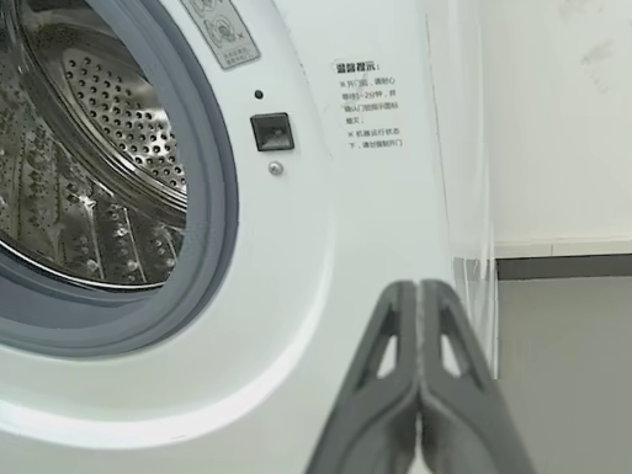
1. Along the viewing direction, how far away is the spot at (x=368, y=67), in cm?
31.1 cm
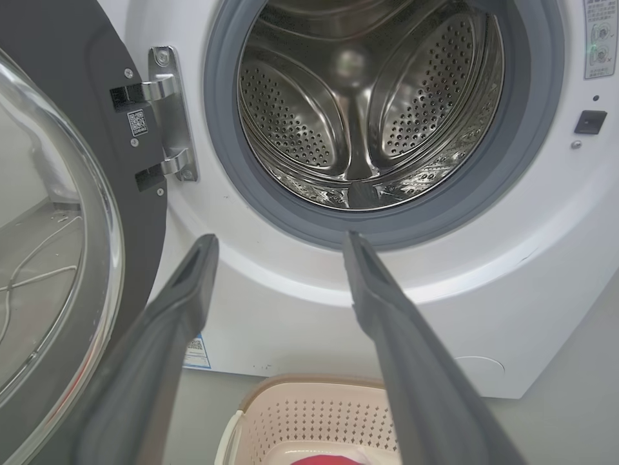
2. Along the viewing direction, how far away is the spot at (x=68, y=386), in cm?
19.9 cm
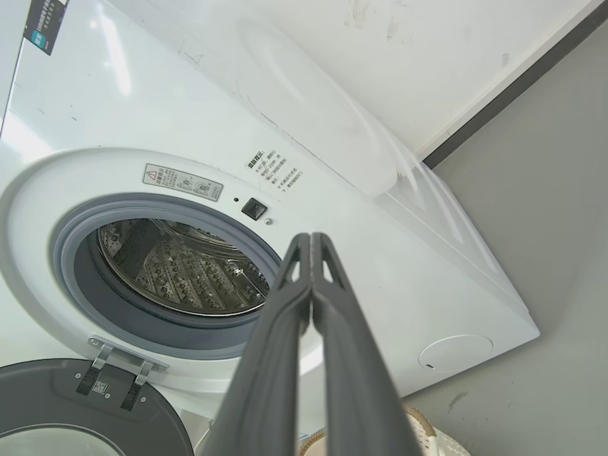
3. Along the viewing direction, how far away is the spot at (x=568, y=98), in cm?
66.6 cm
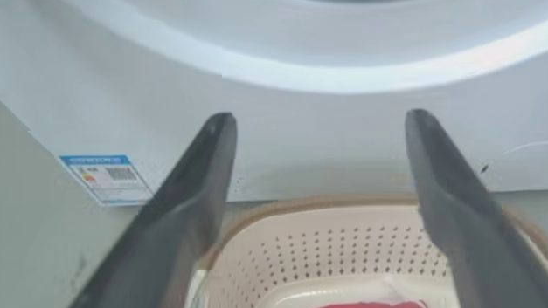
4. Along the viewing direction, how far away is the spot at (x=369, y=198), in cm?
39.1 cm
